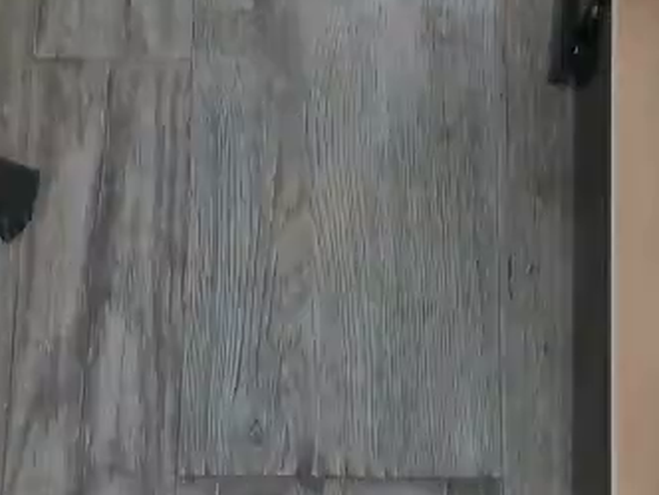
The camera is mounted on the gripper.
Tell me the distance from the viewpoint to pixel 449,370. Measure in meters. 0.485 m
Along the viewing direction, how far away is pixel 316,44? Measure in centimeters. 52.2 cm
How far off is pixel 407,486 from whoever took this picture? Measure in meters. 0.474 m
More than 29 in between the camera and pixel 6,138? no
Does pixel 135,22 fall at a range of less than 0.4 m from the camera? no
